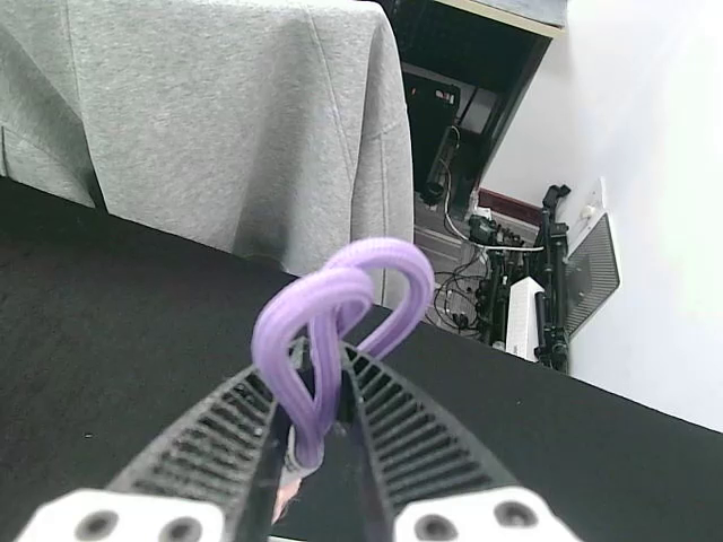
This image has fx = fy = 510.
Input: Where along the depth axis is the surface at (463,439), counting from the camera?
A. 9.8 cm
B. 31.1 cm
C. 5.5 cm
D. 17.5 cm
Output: A
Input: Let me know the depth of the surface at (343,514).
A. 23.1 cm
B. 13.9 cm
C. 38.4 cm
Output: C
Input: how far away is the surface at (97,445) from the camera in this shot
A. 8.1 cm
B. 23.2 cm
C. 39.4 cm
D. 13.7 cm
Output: C
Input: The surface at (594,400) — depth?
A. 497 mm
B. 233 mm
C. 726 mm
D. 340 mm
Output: A
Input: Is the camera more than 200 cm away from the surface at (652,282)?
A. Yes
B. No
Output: B
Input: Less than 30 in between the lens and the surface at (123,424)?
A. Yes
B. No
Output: A
